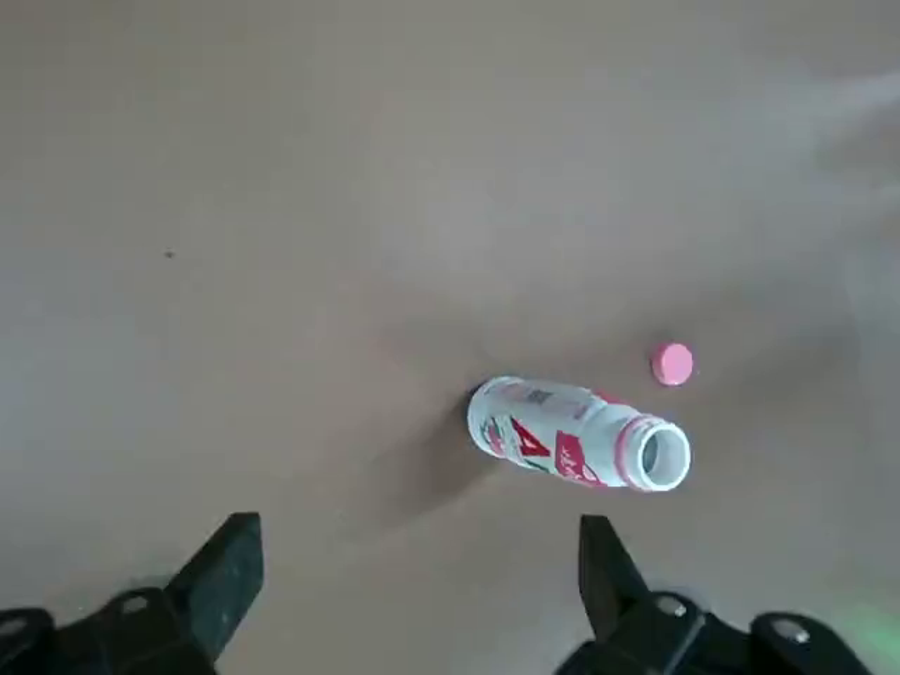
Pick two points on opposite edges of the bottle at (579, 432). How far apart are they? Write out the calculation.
Physical span ≈ 5.7 cm
Edge pixels: (566, 479), (592, 391)
Apparent span = √((592 - 566)² + (479 - 391)²) = 92 px
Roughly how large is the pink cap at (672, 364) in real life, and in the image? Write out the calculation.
Physical span ≈ 4.1 cm
Edge pixels: (672, 343), (672, 386)
Apparent span = 386 - 343 = 43 px
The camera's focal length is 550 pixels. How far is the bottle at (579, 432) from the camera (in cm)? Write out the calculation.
Depth = focal length · physical span / apparent span = 550 · 5.7 / 92 = 34.1 cm
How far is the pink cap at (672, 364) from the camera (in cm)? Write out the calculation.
Depth = focal length · physical span / apparent span = 550 · 4.1 / 43 = 52.4 cm
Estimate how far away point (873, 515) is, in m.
0.635
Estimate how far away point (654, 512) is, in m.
0.523
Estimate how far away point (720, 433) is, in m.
0.552
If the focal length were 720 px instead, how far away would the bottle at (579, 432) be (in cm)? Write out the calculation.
Depth = focal length · physical span / apparent span = 720 · 5.7 / 92 = 44.6 cm
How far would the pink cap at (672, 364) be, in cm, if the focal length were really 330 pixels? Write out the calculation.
Depth = focal length · physical span / apparent span = 330 · 4.1 / 43 = 31.5 cm
